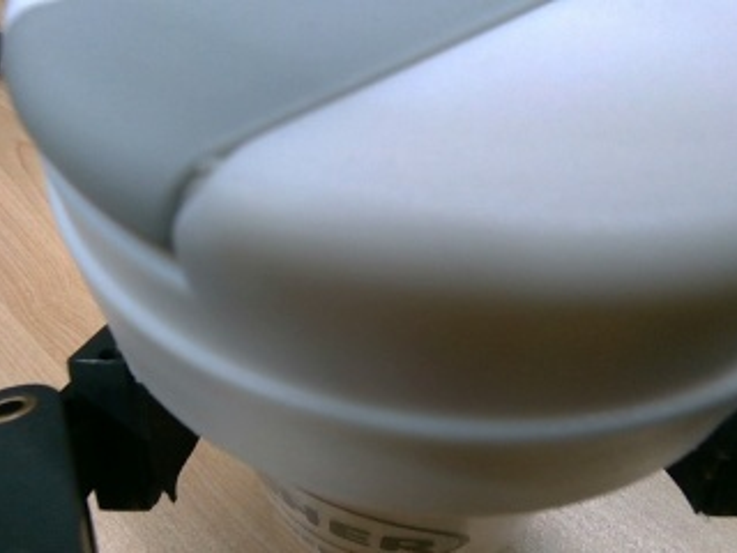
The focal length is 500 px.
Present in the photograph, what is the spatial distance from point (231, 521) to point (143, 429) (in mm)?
65

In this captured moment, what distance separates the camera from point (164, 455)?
0.077 m

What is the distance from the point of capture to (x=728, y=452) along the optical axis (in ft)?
0.233

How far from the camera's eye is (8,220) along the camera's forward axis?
19.3 cm

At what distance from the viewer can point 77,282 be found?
173mm

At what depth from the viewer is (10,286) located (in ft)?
0.565

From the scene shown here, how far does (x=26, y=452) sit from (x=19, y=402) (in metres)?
0.012

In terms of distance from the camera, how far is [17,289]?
172mm

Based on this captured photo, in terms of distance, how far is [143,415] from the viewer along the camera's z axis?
0.237 ft

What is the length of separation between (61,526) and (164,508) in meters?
0.089

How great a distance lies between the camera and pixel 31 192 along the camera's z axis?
0.203 meters

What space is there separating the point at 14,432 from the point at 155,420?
0.061 feet

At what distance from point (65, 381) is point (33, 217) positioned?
8.1cm

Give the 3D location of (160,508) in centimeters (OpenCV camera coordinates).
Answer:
(-5.3, 5.9, 12.7)

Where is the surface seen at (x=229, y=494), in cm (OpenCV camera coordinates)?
(-3.6, 5.6, 12.8)

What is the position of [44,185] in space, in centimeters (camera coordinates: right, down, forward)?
(-13.4, -3.8, 20.6)

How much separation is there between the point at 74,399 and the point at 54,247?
13.7 cm

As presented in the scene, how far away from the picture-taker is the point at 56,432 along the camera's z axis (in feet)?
0.198
